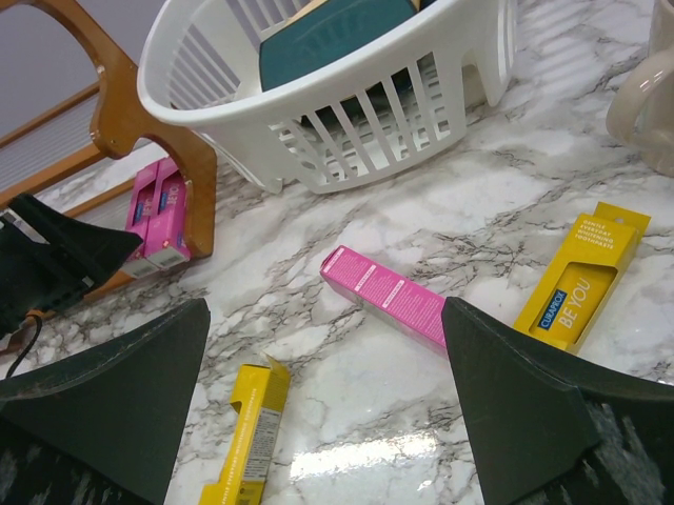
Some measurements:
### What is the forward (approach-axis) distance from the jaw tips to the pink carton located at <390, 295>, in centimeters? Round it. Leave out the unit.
11

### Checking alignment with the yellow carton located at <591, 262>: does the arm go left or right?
right

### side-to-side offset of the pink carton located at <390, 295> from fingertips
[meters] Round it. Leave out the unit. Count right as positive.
+0.05

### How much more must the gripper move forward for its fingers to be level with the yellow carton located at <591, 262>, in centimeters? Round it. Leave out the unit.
10

